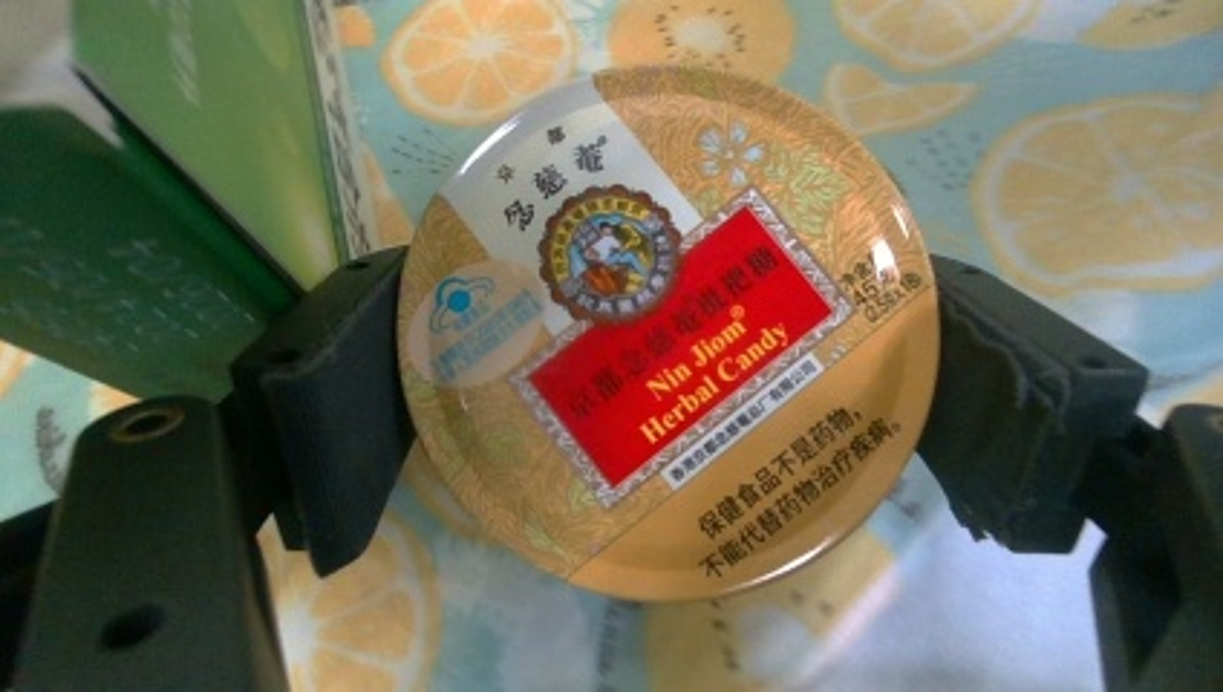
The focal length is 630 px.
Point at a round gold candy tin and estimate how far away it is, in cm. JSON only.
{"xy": [667, 304], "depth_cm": 8.4}
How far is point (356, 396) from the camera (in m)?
0.078
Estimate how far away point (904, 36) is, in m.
0.151
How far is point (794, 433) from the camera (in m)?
0.082
